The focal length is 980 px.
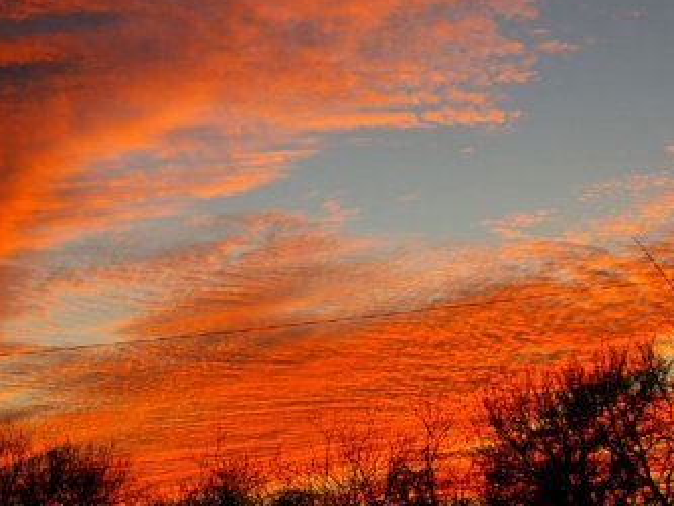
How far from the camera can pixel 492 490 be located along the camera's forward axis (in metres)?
26.3

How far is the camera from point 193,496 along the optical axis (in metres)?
53.5

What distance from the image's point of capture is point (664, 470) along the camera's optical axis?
22.1ft

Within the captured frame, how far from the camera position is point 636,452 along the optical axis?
20.8 ft

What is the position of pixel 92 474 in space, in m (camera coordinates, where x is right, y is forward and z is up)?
(-14.55, 58.31, -12.95)

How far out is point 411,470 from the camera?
109 ft

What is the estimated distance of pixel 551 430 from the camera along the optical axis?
3116 cm

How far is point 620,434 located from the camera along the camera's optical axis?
7.00 metres

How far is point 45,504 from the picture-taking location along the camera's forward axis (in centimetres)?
5558

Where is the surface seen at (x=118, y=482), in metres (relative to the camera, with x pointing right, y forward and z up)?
(-13.15, 59.20, -13.57)

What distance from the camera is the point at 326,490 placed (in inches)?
1580
